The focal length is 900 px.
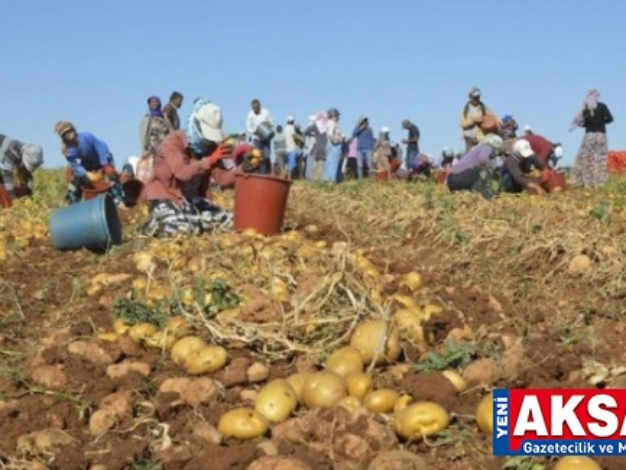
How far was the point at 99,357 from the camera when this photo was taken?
149 inches

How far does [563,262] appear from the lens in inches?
237

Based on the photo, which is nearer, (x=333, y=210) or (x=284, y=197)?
(x=284, y=197)

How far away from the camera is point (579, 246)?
19.8ft

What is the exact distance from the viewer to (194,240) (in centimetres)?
660

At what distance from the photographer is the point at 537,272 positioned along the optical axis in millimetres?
6146

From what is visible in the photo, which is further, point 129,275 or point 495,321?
point 129,275

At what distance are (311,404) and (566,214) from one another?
15.3ft

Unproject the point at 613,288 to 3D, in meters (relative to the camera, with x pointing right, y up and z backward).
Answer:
(1.79, -0.32, -5.33)

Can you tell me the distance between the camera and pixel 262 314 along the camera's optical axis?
3.86 m

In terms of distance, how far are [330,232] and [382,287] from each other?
3.64 m

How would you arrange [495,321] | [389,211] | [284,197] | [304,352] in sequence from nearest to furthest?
[304,352] → [495,321] → [284,197] → [389,211]

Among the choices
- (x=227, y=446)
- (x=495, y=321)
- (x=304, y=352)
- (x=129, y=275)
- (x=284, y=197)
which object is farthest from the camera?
(x=284, y=197)

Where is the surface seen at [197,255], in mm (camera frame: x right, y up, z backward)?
(-735, -129, -5738)

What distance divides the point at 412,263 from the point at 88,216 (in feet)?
8.41

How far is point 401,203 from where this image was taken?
9.45 meters

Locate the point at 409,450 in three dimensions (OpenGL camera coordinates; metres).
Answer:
(0.30, -0.68, -2.83)

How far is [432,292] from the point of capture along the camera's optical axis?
5010 millimetres

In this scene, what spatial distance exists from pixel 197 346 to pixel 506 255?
3507 mm

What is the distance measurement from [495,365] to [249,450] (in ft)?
3.24

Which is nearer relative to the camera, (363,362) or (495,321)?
(363,362)

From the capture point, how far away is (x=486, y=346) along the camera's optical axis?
3399 mm

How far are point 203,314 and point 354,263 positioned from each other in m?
1.06
